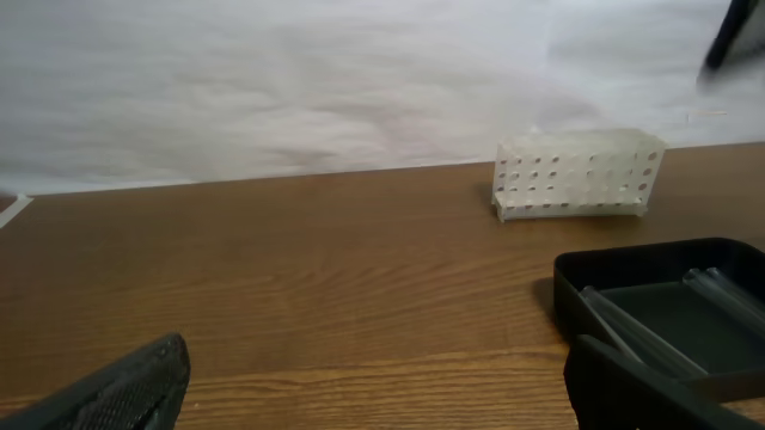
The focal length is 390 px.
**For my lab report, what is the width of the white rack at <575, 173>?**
10.3 cm.

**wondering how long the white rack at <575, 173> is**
18.7 cm.

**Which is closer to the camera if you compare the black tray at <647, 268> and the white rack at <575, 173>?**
The black tray.

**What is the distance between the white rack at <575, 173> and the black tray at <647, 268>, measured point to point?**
14.1 cm.

